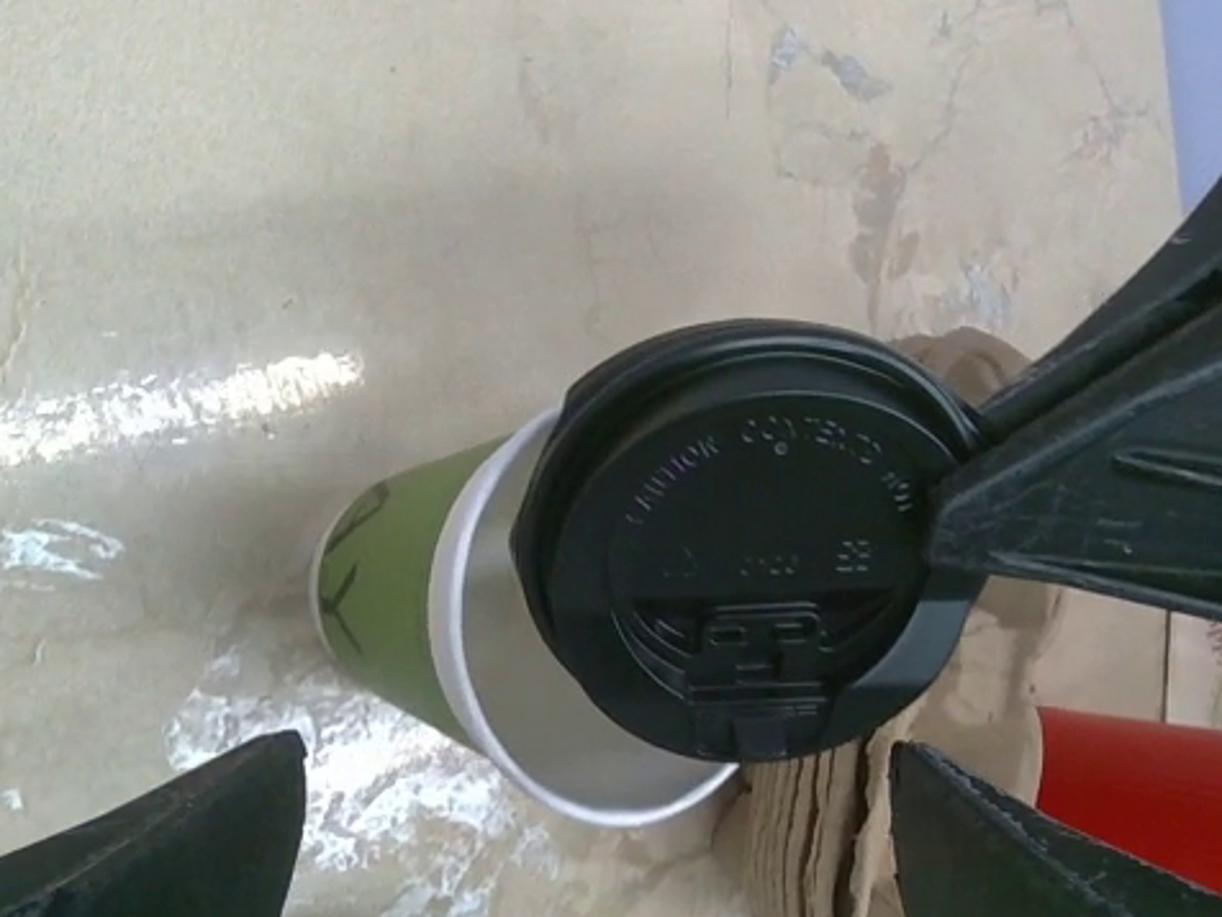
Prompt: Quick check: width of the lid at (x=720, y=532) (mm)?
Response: 71 mm

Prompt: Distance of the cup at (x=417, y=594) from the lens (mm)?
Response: 191 mm

